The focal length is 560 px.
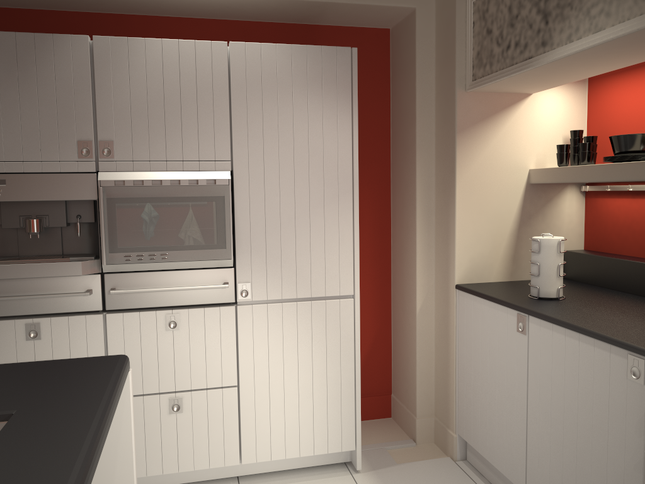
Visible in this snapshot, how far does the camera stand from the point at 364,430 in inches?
144

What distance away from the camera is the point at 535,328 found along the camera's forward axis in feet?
7.94

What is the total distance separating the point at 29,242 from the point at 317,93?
1.61 m

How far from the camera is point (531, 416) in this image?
8.09 feet

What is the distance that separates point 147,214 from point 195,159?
35 centimetres

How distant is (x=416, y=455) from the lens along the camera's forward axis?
10.8 ft

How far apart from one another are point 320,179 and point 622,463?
177cm

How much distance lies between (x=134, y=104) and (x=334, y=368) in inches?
65.3

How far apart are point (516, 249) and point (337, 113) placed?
1.29m

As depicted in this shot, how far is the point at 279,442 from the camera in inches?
115

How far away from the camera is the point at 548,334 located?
233 centimetres

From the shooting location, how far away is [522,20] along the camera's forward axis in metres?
2.54

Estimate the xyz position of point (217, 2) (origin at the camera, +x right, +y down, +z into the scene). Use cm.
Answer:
(-58, -131, 309)

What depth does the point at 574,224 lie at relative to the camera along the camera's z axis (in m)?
3.27

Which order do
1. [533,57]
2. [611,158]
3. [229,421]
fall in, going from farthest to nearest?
[229,421] > [611,158] > [533,57]

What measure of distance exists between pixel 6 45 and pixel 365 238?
2258 mm

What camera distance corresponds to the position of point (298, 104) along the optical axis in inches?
110

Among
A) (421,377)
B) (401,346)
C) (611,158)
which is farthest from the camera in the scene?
(401,346)

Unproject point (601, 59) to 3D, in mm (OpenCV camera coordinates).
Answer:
(1159, -745, 2323)

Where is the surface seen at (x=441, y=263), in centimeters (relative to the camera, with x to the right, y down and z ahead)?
(70, 14, 328)

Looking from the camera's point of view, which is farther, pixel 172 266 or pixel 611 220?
pixel 611 220
